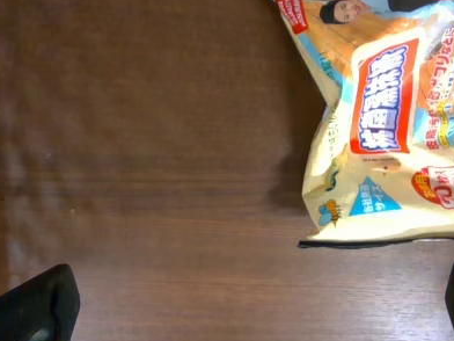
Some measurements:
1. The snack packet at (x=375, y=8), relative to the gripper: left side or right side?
In this image, the snack packet at (x=375, y=8) sits on the gripper's right.
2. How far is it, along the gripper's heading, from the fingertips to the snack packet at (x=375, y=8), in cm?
Depth-wise, along the approach, the snack packet at (x=375, y=8) lies in front of the fingers by 16.9 cm.
